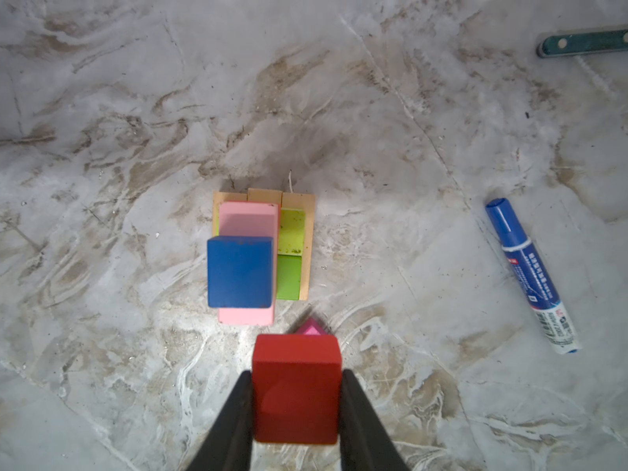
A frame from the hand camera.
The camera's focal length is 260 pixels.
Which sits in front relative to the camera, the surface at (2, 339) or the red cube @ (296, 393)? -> the red cube @ (296, 393)
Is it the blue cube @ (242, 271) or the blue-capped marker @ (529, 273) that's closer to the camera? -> the blue cube
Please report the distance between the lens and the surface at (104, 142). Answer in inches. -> 7.4 inches
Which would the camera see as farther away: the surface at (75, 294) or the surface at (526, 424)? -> the surface at (526, 424)
